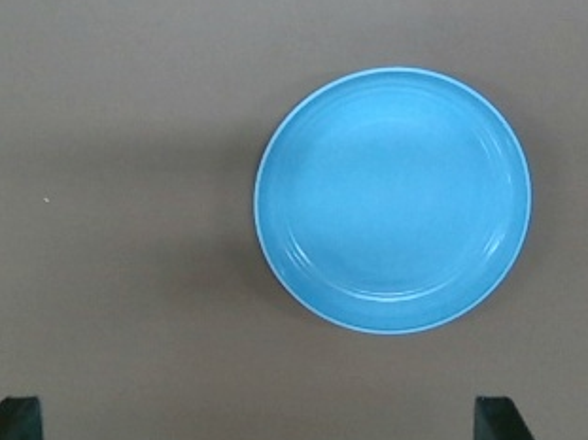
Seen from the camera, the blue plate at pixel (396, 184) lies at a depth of 54 cm.
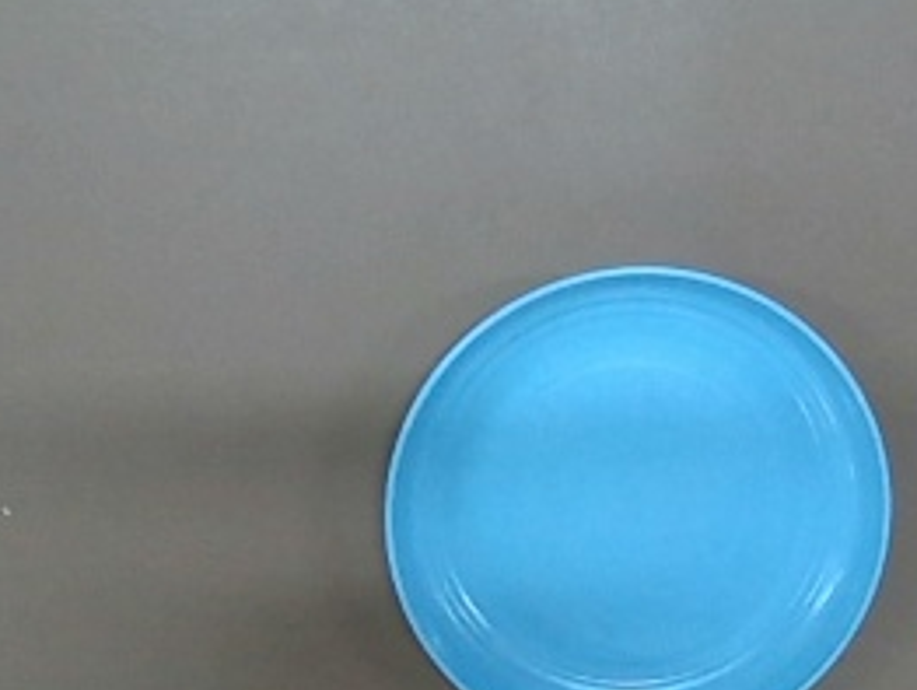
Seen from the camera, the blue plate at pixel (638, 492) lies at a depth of 54 cm.
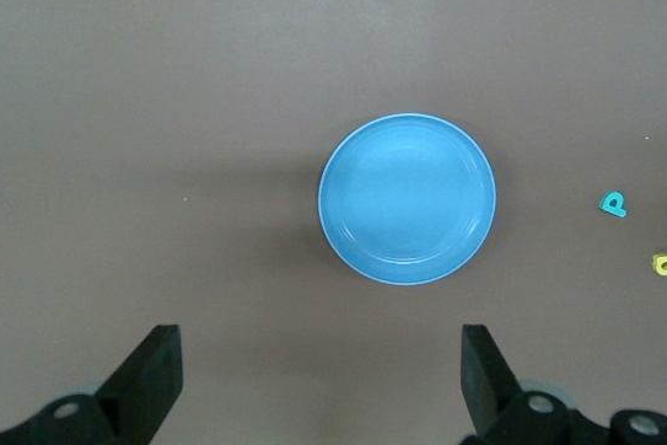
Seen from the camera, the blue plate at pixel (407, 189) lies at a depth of 54 cm.
